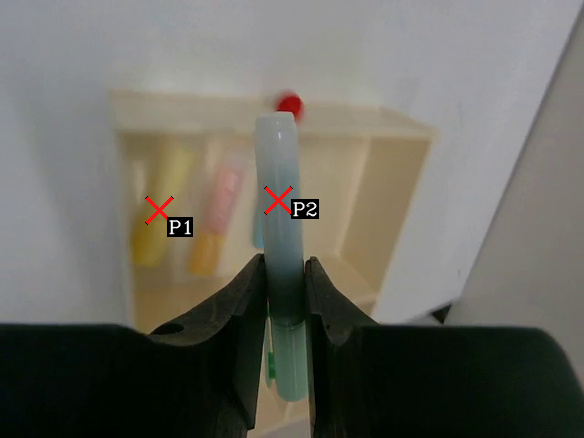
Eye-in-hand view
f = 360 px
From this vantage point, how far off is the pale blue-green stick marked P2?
5 inches.
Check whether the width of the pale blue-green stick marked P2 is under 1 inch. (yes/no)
Yes.
